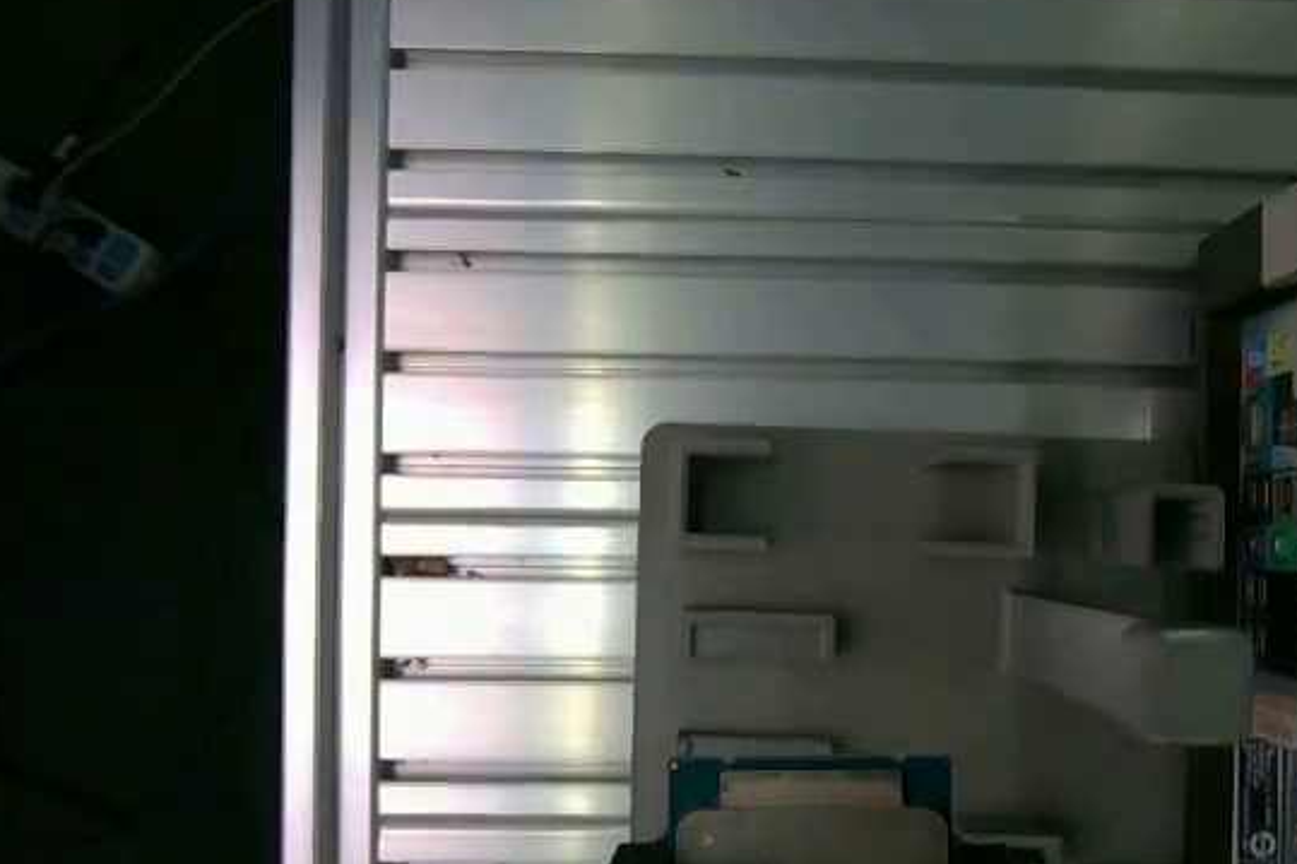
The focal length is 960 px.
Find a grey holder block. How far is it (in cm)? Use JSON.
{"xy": [1175, 684], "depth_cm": 23.2}
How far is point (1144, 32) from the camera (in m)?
0.378
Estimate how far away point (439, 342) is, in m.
0.370
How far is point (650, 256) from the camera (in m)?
0.374
